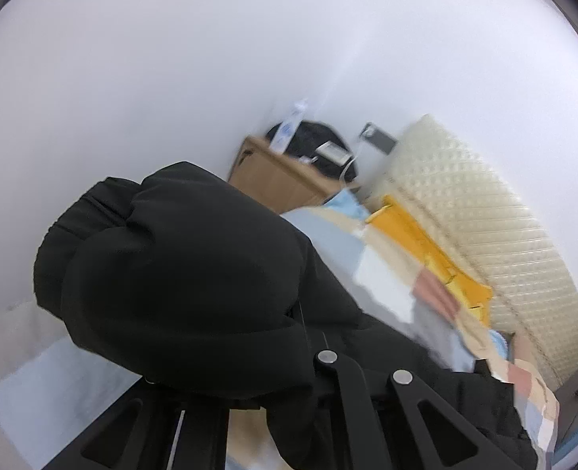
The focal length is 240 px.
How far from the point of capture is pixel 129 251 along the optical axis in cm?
6.4

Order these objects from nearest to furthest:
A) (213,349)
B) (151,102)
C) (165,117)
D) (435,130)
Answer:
(213,349), (151,102), (165,117), (435,130)

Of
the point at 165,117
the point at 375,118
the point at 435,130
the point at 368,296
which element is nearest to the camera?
the point at 368,296

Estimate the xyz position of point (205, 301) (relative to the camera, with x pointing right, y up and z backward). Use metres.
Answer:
(-0.024, -0.019, -0.066)

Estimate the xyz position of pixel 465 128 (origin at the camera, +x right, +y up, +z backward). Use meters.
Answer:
(0.781, 0.474, -0.791)

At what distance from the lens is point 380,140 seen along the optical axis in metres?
1.039

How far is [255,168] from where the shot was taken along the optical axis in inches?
35.31

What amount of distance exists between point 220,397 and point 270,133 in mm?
973

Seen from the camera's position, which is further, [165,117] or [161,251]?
[165,117]

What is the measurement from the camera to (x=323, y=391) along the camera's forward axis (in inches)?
2.49

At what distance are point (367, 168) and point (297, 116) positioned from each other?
479 mm

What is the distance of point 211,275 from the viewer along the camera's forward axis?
68 millimetres

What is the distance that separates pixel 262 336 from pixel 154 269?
38 millimetres

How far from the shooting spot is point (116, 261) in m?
0.062

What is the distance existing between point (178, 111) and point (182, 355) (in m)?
0.725

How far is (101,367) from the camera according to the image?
0.147 meters

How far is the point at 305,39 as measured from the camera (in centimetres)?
70.0

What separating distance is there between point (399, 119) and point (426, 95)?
18.8 cm

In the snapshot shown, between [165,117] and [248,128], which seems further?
[248,128]

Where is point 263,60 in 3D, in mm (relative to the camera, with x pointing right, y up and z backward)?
(-79, 594, -671)

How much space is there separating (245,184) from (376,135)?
2.149 feet

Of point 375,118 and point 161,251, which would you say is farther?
point 375,118

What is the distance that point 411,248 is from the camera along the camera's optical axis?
0.675 meters
